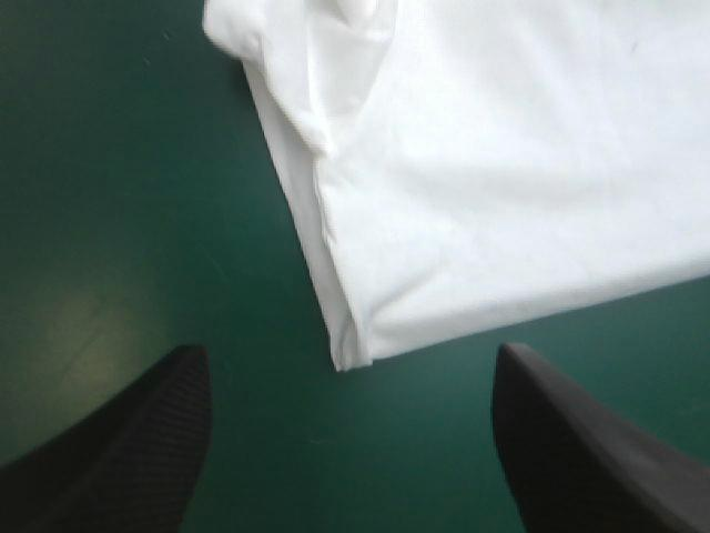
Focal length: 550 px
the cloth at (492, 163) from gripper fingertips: 0.159 m
